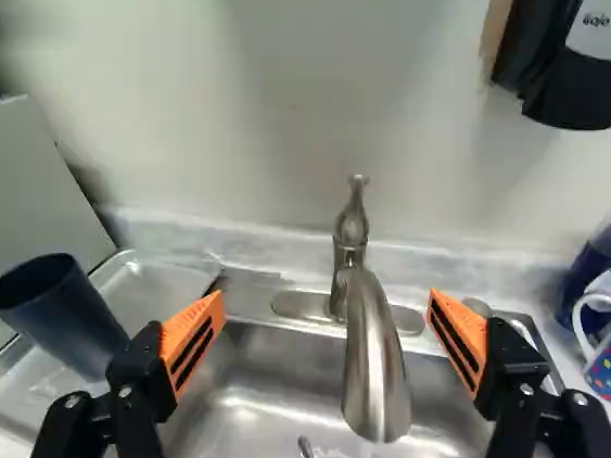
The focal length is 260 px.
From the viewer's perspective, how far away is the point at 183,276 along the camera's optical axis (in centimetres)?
52.9

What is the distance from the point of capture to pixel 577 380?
12.95 inches

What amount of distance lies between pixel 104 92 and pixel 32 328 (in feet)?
1.190

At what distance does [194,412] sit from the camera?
0.461m

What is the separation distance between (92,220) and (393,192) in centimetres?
54.4

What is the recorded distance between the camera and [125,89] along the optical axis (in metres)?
0.429

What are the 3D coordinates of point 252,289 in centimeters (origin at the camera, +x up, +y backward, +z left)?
(-11.5, -49.9, 10.1)

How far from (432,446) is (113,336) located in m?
0.541

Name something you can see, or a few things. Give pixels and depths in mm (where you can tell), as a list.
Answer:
- dark blue cup (59,308): 293 mm
- faucet (373,340): 186 mm
- soap dispenser (589,48): 193 mm
- clear tray (153,281)

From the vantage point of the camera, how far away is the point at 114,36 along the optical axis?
0.386 m

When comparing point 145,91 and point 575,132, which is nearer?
point 575,132

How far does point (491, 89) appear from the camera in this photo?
305mm

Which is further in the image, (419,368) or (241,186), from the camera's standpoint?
(241,186)

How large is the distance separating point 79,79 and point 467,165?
0.619m

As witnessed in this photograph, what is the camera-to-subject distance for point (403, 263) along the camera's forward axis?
1.491 ft

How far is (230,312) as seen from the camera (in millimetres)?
460

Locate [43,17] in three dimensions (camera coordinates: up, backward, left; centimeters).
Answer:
(31.2, -39.5, 38.7)

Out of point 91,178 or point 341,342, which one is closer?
point 341,342
